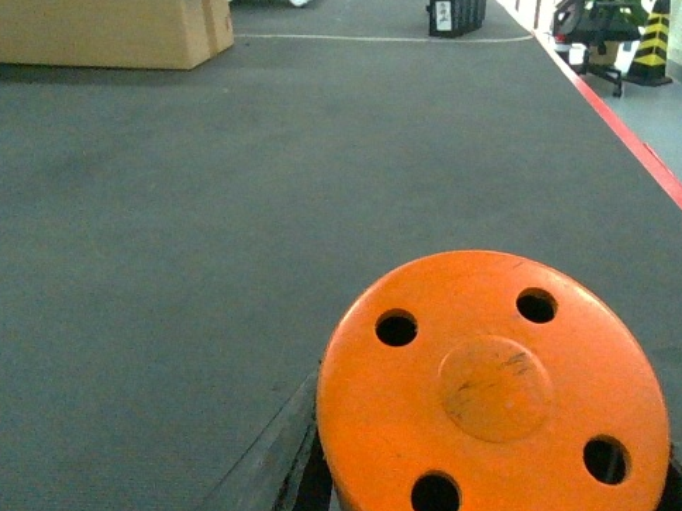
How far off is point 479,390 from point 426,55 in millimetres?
1289

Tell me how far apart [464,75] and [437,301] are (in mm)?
1117

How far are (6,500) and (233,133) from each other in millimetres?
603

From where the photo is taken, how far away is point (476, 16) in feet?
4.93

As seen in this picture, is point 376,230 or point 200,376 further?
point 376,230

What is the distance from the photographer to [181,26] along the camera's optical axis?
1.12 m

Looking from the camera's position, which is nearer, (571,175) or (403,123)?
(571,175)

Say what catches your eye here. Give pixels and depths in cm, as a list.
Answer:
- orange cap (492,411): 6.8 cm

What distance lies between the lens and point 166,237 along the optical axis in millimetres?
582

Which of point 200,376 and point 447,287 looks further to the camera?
point 200,376

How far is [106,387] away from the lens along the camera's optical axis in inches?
16.03

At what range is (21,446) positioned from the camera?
368 millimetres

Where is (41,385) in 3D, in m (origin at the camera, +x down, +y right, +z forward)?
(0.090, -0.206, 0.412)

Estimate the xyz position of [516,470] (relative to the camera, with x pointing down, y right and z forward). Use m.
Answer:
(0.025, 0.021, 0.065)

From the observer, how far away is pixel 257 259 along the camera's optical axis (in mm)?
539

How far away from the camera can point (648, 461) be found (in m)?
0.07

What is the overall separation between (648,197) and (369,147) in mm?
367

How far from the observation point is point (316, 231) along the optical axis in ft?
1.91
